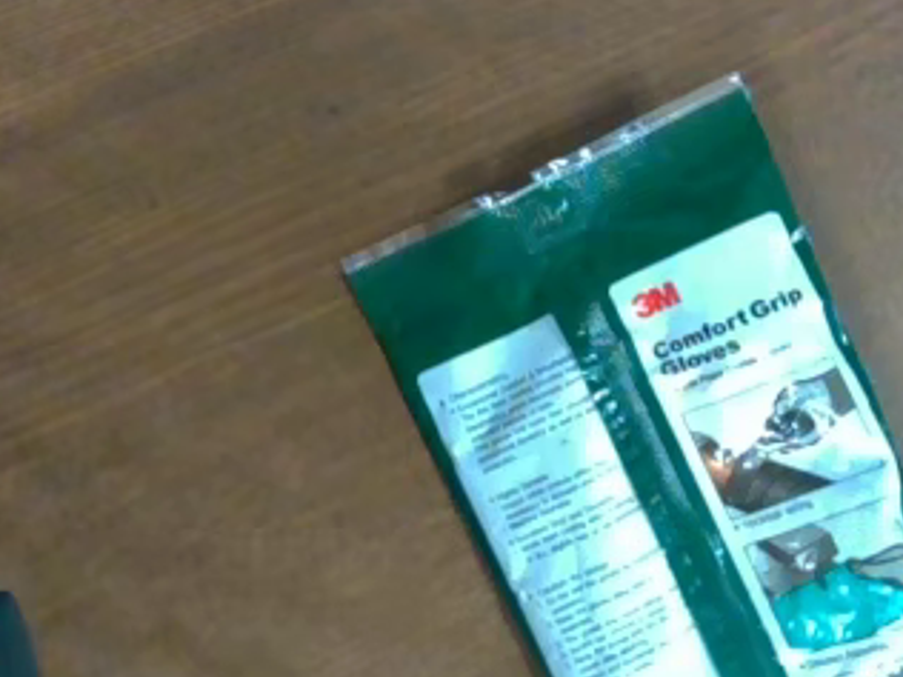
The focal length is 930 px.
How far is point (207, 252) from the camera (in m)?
0.310
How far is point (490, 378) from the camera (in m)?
0.305
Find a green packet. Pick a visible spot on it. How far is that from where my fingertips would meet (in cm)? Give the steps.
Where the fingertips would meet: pixel (488, 640), depth ≈ 9.5 cm
Green packet: pixel (598, 312), depth ≈ 30.3 cm
Forward = object depth − fingertip depth = 30.3 − 9.5 = 20.8 cm
Right of the fingertips ≈ 3.4 cm
Down from the fingertips ≈ -3.3 cm
Total distance = √(forward² + right² + down²) = √(20.8² + 3.4² + (-3.3)²) = 21.3 cm
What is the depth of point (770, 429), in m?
0.298
